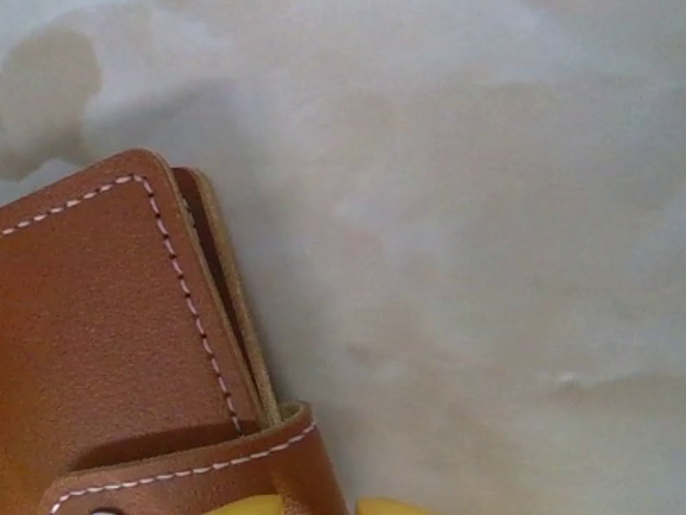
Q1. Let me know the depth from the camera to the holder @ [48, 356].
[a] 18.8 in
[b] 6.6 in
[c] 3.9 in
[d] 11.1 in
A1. c

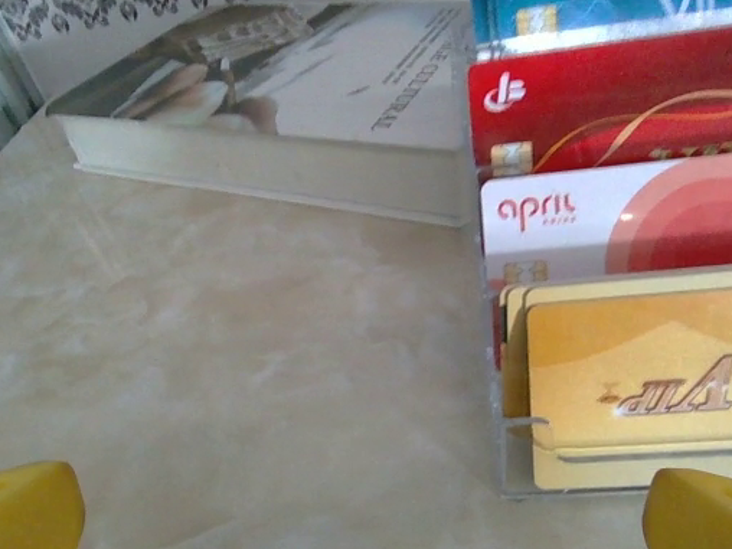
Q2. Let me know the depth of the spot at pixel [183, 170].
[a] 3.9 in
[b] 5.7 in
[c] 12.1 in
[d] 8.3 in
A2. c

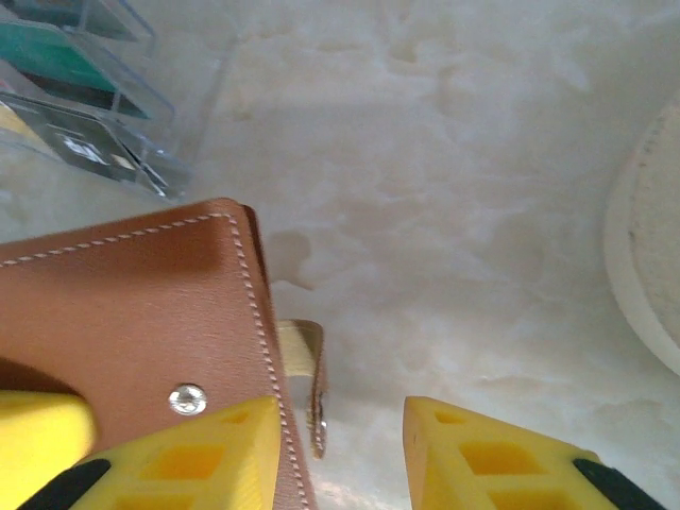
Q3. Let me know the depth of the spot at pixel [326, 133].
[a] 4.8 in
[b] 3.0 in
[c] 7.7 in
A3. c

